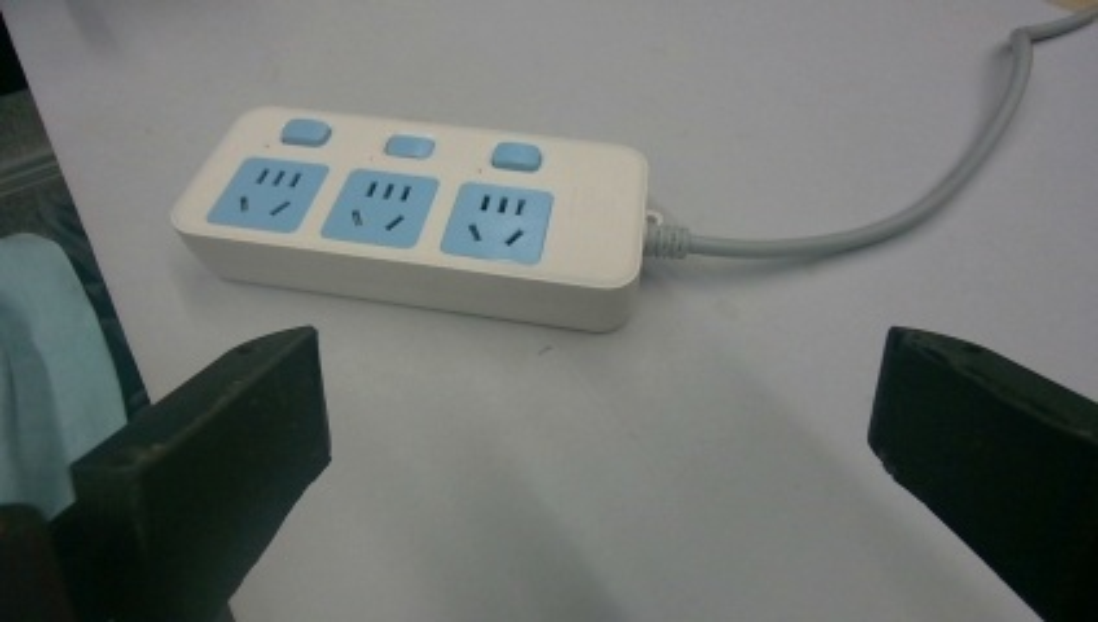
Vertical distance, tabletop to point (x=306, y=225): 2.9 cm
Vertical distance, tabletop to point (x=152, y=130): 0.0 cm
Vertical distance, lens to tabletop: 17.5 cm
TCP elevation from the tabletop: 7.8 cm
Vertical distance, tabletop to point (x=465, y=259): 2.9 cm
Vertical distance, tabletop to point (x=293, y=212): 3.0 cm
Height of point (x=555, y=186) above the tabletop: 2.9 cm
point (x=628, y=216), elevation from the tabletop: 2.8 cm
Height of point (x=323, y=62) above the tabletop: 0.0 cm
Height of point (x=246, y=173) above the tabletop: 2.9 cm
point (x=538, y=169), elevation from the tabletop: 2.8 cm
